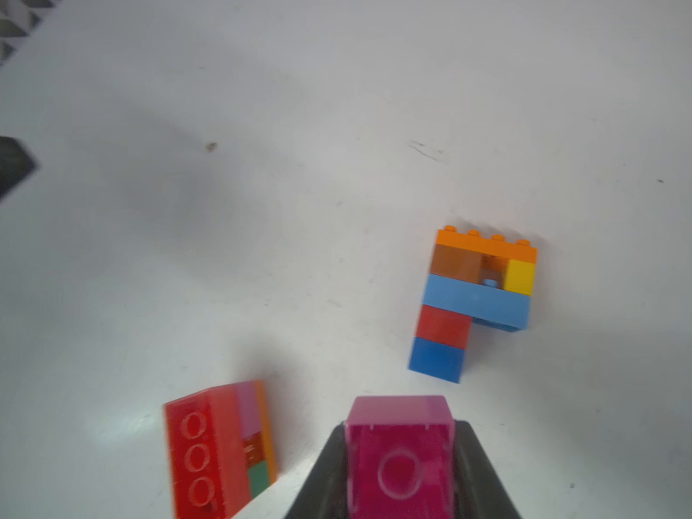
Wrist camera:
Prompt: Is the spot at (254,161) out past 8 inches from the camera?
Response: Yes

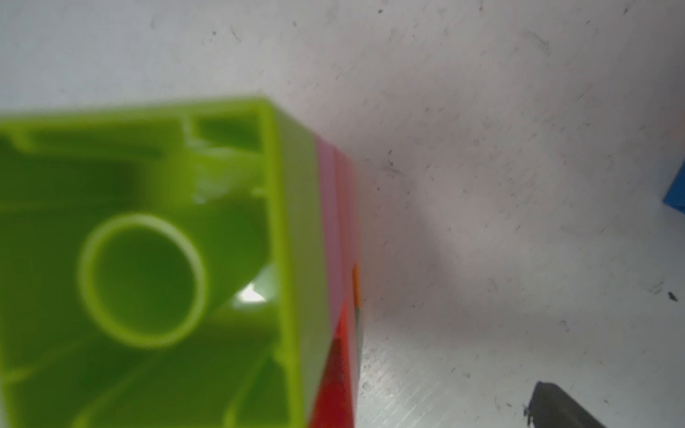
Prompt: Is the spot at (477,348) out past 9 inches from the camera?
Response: No

